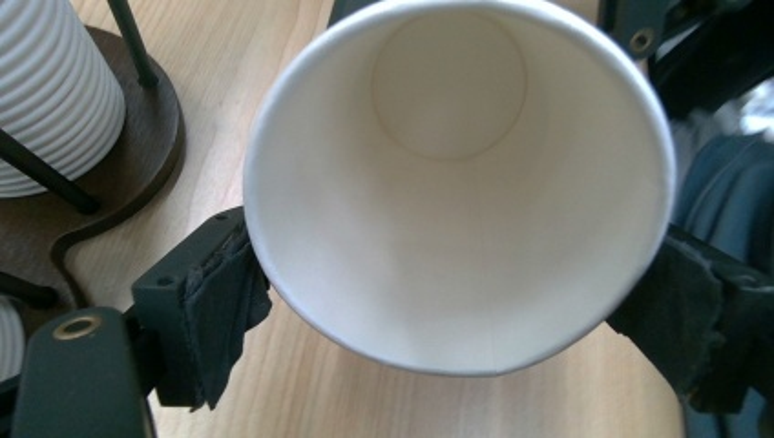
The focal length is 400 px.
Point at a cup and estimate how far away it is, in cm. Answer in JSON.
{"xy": [460, 159], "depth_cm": 12.0}
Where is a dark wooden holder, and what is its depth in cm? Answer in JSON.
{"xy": [44, 225], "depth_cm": 14.8}
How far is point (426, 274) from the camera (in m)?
0.093
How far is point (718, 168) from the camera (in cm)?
25.5
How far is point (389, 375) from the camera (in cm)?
16.7
